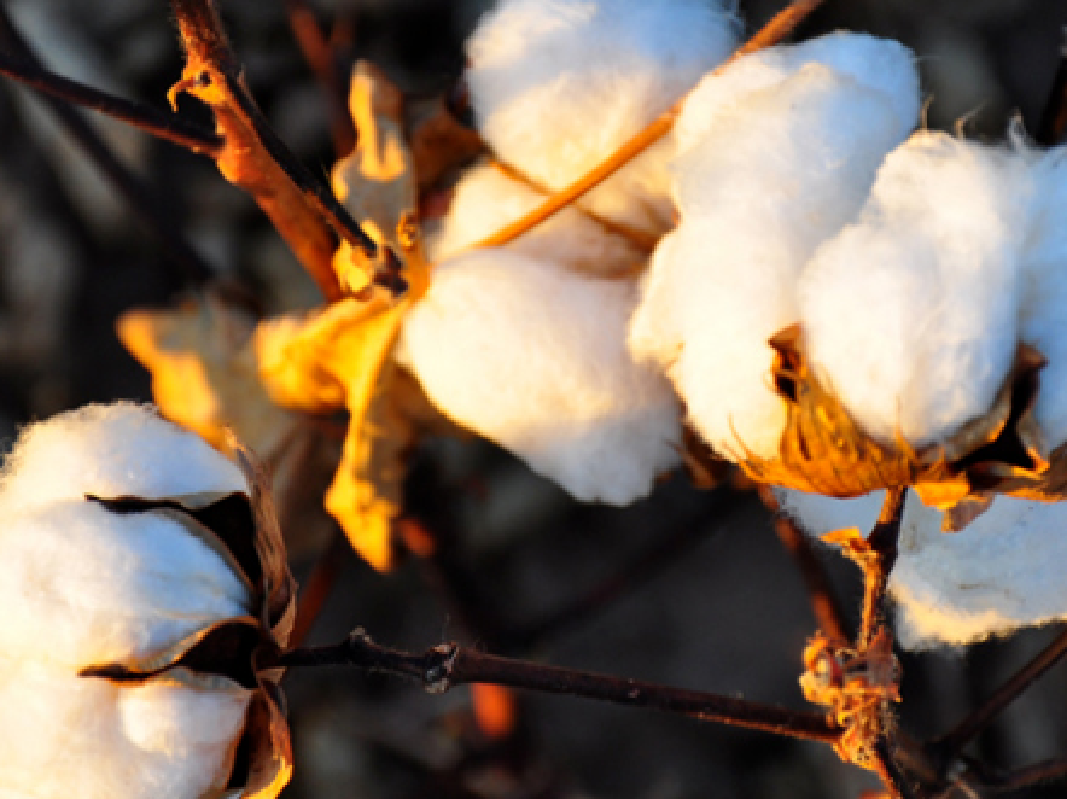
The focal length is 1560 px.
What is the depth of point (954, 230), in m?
0.18
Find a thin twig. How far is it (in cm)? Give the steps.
Location: (556, 679)
Edges: (286, 655), (836, 732)
Size in the image = sqrt((836 - 286)^2 + (732 - 655)^2) = 555 px
Physical size ≈ 6.7 cm
Distance = focal length * physical size / size in the image = 1560 * 6.7 / 555 = 18.8 cm
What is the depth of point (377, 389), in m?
0.24
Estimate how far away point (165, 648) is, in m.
0.18
